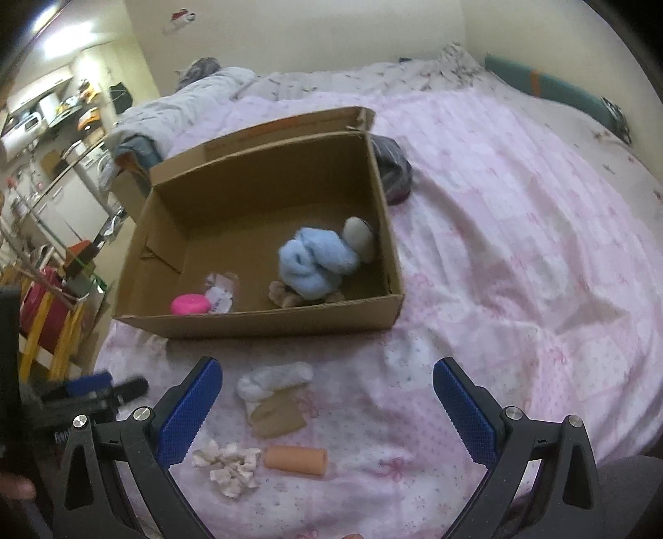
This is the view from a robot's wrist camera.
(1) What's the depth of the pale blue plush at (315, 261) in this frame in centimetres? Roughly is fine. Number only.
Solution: 23
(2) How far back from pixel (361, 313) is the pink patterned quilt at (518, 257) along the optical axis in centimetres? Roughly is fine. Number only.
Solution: 5
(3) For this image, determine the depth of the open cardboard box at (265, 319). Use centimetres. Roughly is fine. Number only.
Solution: 18
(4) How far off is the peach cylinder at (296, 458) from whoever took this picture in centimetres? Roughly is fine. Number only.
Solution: 17
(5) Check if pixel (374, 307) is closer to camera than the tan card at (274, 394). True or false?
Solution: True.
